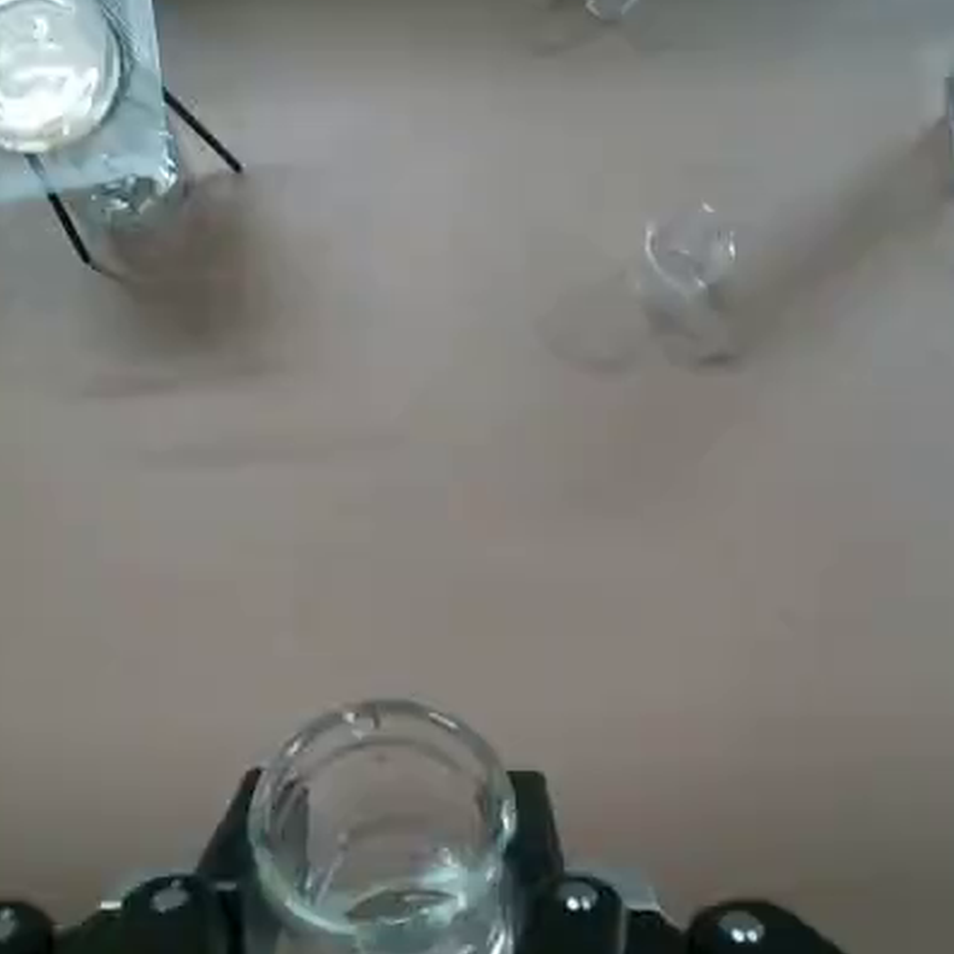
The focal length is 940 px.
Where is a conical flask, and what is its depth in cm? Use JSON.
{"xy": [381, 856], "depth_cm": 13.5}
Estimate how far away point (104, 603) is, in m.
0.563
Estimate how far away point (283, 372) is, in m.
0.575
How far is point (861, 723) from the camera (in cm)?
54.7
